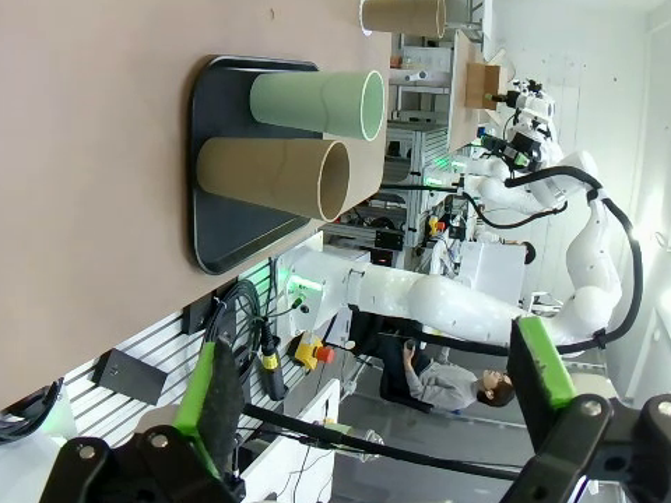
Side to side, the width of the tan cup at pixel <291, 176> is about 7.0 cm.
